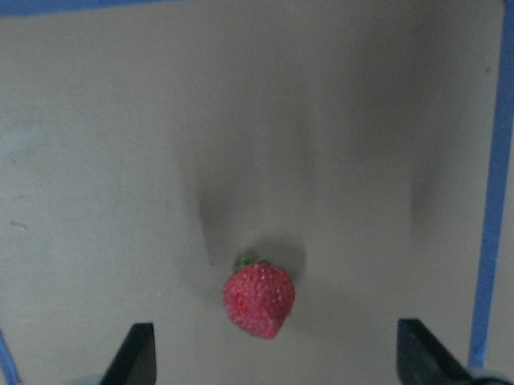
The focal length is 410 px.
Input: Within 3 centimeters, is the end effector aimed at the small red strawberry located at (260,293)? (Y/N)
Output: Y
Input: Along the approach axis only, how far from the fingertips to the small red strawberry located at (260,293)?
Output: 1.0 centimeters
